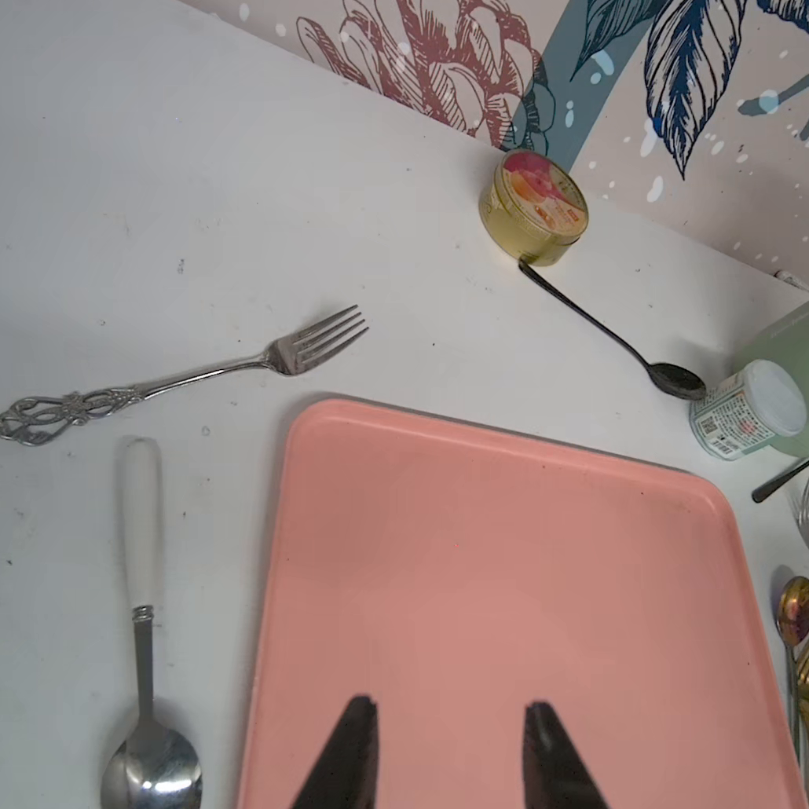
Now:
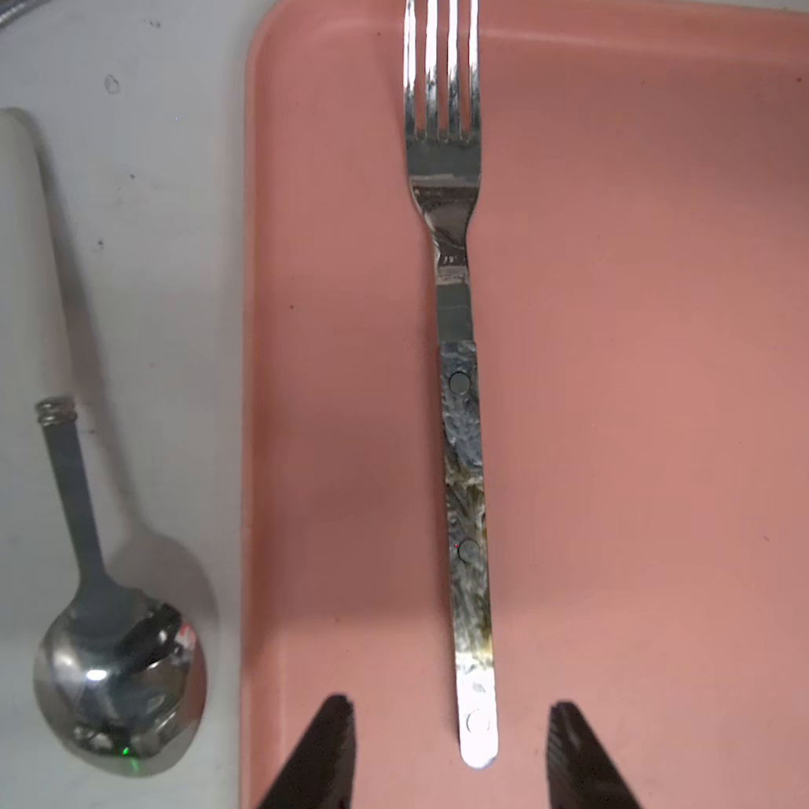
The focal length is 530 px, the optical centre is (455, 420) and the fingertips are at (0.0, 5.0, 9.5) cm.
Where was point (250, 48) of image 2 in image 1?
[283, 422]
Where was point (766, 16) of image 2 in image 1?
[528, 437]
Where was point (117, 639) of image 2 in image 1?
[156, 761]
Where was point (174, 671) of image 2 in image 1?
[191, 795]
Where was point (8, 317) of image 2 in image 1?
[123, 554]
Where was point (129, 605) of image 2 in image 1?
[168, 740]
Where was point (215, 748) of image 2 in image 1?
out of view
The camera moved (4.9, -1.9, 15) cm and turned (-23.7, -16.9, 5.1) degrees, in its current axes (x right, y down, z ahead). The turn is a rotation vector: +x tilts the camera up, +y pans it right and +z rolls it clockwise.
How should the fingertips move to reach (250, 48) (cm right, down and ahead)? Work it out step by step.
Same point in image 1: (283, 422)
Lens distortion: small
With the camera's turn undone = (283, 422) rotated by (23.7, 16.9, -5.1) degrees = (431, 204)
Shift in x = 431 - 250 = 181 px
Pixels from centre = 431 - 455 = -24 px
Depth = (focal length * move right - pixels from centre * move ahead) / shift = (530 * 4.9 - (-24) * 15) / 181 = (2597 - (-360)) / 181 = 2957 / 181 = 16.3 cm
Right of the camera ≈ -6.3 cm
Down from the camera ≈ -10.7 cm
Offset = (right, down, depth) - fingertips = (-6.3, -10.7, 16.3) - (0.0, 5.0, 9.5) = (-6.3, -15.7, 6.8) cm
Is that point where the fingertips would close? no
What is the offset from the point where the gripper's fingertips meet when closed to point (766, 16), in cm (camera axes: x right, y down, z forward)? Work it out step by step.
Same point in image 1: (528, 437)
Lens distortion: small, but non-square pixels can throw off triangulation
Estimated depth ≈ 18.4 cm
Right of the camera ≈ 10.8 cm
Down from the camera ≈ -13.2 cm
Offset = (right, down, depth) - fingertips = (10.8, -13.2, 18.4) - (0.0, 5.0, 9.5) = (10.8, -18.2, 8.9) cm
Is that point where the fingertips would close? no
